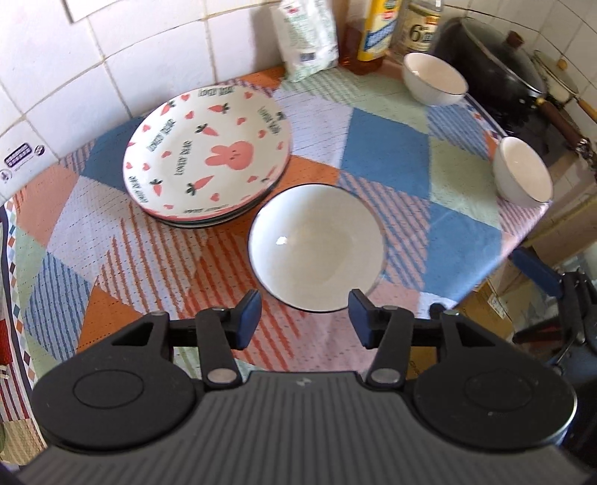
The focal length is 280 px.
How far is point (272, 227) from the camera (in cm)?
25.2
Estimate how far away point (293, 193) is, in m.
0.255
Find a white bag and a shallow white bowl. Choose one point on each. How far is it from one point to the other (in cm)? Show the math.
White bag: at (305, 25), depth ≈ 32.2 cm
Shallow white bowl: at (316, 241), depth ≈ 26.7 cm
Gap in the image plane ≈ 30.6 cm
Depth gap = 32.2 - 26.7 = 5.5 cm
Distance = √(gap in the image plane² + depth gap²) = √(30.6² + 5.5²) = 31.1 cm
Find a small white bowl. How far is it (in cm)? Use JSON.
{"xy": [432, 78], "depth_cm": 40.5}
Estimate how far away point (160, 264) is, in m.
0.281
